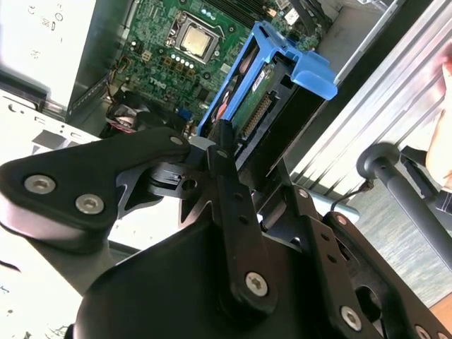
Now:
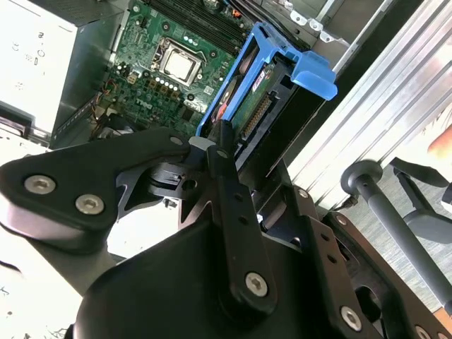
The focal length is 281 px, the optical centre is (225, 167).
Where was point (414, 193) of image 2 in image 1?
[422, 180]
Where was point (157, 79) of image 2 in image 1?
[172, 56]
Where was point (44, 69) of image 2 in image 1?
[61, 35]
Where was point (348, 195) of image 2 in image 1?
[363, 180]
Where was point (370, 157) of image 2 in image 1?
[387, 140]
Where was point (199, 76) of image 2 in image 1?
[216, 53]
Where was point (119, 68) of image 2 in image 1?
[133, 44]
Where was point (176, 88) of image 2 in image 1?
[192, 66]
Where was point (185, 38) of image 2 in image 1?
[203, 11]
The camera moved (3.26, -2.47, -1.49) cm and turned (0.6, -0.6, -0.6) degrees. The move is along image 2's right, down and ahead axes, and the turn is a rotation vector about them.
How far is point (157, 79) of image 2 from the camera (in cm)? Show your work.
In image 1: (172, 56)
Lens distortion: small
With the camera's turn undone = (172, 56) rotated by (-0.6, 0.6, 0.6) degrees = (176, 59)
Parallax in y = 59 - 79 = -20 px
Pixels from centre = 59 - 167 = -108 px
Depth = (focal length × move down - pixels from centre × move ahead) / parallax = (281 × (-2.47) - (-108) × (-1.49)) / (-20) = (-694.07 - 160.92) / (-20) = -854.99 / (-20) = 42.7 cm
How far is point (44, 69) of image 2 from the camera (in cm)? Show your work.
In image 1: (61, 35)
Lens distortion: small
With the camera's turn undone = (61, 35) rotated by (-0.6, 0.6, 0.6) degrees = (67, 38)
Parallax in y = 38 - 69 = -31 px
Pixels from centre = 38 - 167 = -129 px
Depth = (focal length × move down - pixels from centre × move ahead) / parallax = (281 × (-2.47) - (-129) × (-1.49)) / (-31) = (-694.07 - 192.21) / (-31) = -886.28 / (-31) = 28.6 cm
